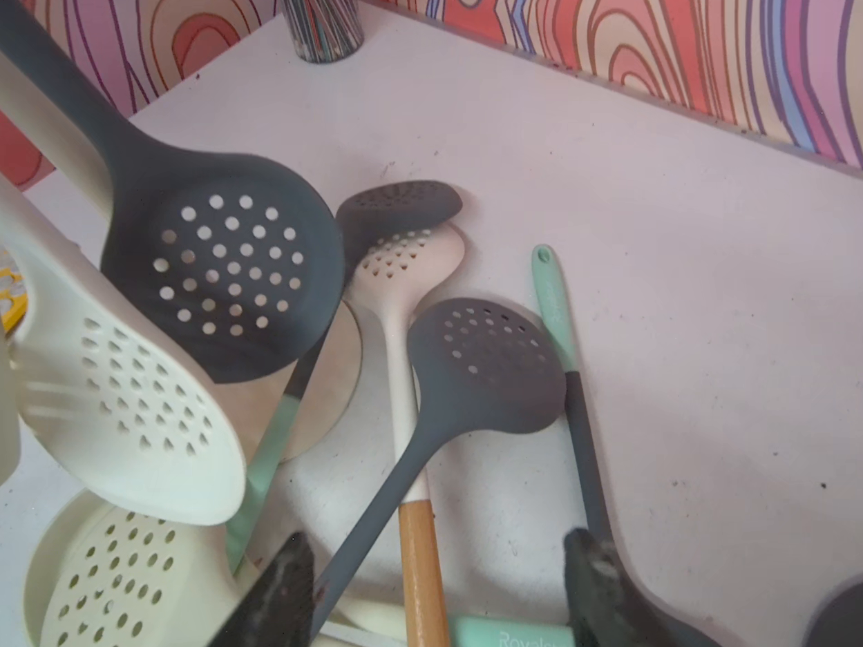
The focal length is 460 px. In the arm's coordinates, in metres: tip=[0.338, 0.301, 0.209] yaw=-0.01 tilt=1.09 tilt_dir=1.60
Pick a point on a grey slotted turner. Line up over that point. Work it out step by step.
Grey slotted turner: at (224, 240)
Spot straight below the gripper: (461, 615)
Offset right in the picture ~ -0.106 m
Offset up in the picture ~ 0.132 m
Picture right, in the arm's axes = (cos(yaw), sin(yaw)) = (cos(-0.01), sin(-0.01)) = (1.000, -0.010)
Picture up, in the arm's axes = (-sin(yaw), cos(yaw)) = (0.010, 1.000)
Move = offset right * picture right + offset up * picture up = -0.106 * (1.000, -0.010) + 0.132 * (0.010, 1.000) = (-0.105, 0.133) m
Target = tip + move = (0.338, 0.301) + (-0.105, 0.133) = (0.233, 0.434) m
Length of the move = sqrt((-0.105)**2 + 0.133**2) = 0.169 m
Lined up before the move (within 0.02 m)? 0.169 >= 0.02, so no
